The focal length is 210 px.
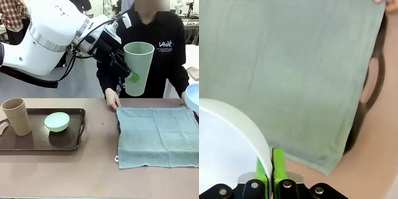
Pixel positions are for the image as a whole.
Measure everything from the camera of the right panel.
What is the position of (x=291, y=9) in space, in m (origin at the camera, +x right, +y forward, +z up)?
(-0.010, 0.370, 0.171)

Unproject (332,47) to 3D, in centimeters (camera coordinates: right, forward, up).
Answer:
(6.3, 36.4, 9.4)

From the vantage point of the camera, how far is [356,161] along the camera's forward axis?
14.91 inches

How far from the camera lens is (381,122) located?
0.368m

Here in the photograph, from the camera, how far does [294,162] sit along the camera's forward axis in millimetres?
396

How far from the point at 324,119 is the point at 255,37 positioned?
0.670 feet

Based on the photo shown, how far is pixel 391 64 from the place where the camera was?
35.8 cm

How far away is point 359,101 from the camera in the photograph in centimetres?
35.9

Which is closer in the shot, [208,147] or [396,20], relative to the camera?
[208,147]

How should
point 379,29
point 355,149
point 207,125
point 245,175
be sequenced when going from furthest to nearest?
1. point 355,149
2. point 379,29
3. point 207,125
4. point 245,175

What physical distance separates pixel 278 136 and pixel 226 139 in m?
0.235

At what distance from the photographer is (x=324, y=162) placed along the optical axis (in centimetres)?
37.6

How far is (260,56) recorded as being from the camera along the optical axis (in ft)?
1.273

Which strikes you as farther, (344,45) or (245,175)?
(344,45)

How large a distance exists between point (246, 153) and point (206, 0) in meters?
0.385

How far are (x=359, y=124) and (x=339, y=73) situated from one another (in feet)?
0.313

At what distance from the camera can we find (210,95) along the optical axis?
0.401m
